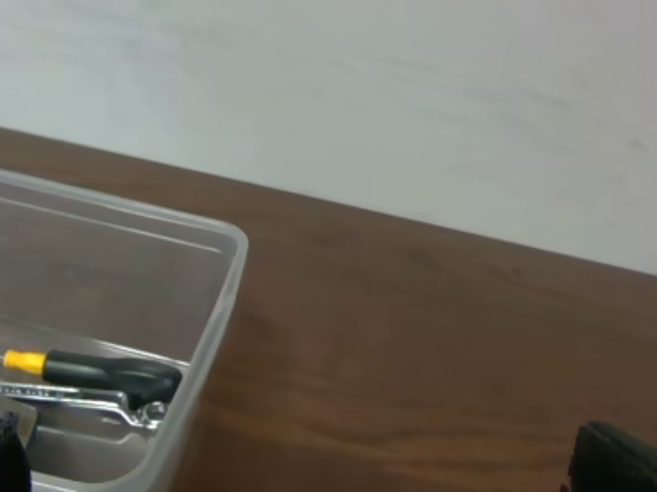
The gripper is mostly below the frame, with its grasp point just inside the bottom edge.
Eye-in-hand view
whats the distance to the screwdriver from the gripper fingers
Answer in a sentence.
Answer: The screwdriver sits 24.5 centimeters from the gripper's fingertips.
